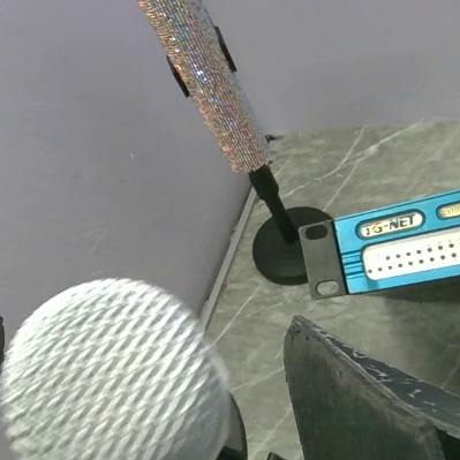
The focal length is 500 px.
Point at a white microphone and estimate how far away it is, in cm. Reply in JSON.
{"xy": [113, 378], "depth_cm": 9.0}
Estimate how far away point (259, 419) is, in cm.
52.9
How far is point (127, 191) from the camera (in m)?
0.541
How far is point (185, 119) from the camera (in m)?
0.619
